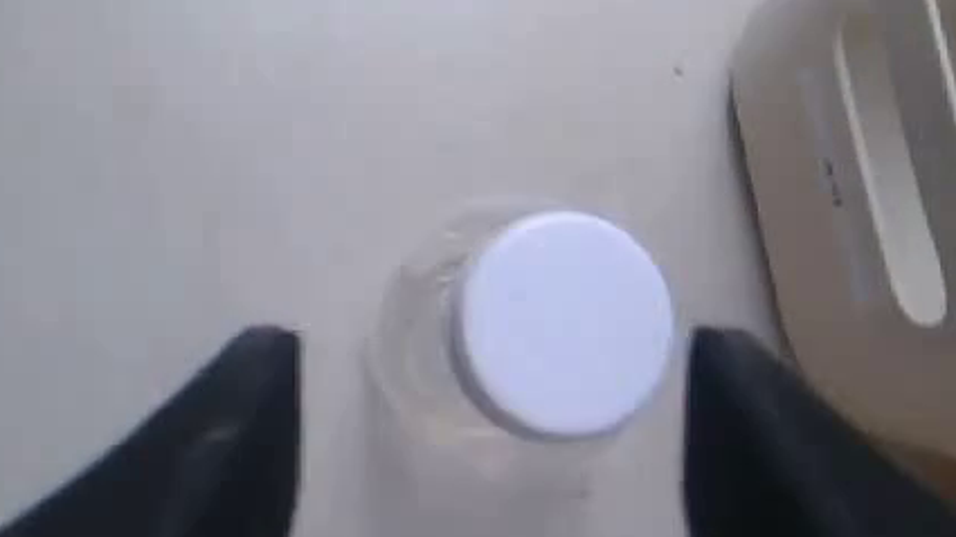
**How far apart are the fingertips and the bottle?**
6.3 cm.

**What's the fingertip-to-target distance if the target is the white cap?**
6.6 cm.

